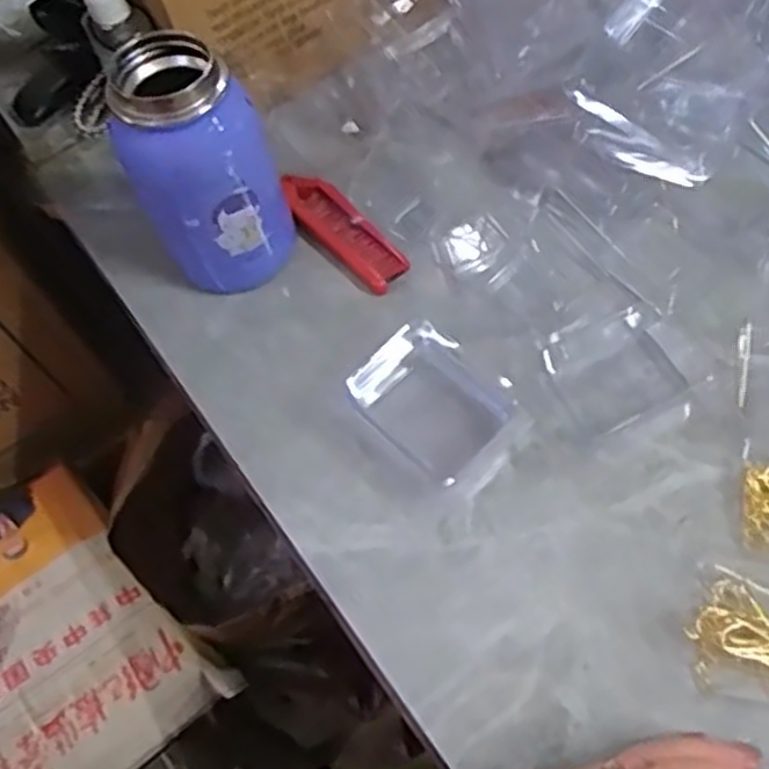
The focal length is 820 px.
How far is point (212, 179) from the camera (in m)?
0.418
